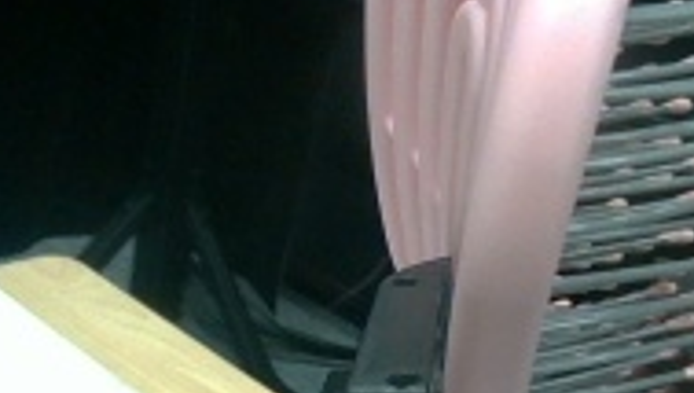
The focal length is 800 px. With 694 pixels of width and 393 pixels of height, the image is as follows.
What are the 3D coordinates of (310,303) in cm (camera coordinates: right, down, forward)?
(-7.4, 23.2, 174.8)

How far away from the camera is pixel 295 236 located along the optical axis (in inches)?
67.13

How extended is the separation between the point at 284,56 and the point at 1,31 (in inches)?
19.25

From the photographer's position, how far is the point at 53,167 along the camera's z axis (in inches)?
55.73

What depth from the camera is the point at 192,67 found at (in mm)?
1449

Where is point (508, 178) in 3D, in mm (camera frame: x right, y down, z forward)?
(12, -1, 58)

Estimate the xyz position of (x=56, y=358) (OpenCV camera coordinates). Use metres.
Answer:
(-0.190, 0.109, 0.558)

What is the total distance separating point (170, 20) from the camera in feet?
4.664

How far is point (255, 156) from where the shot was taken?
5.383 feet

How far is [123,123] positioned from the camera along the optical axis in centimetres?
148.4

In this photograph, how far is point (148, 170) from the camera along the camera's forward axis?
1.527 metres

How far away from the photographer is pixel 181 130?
1486mm

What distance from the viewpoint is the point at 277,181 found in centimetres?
163.2
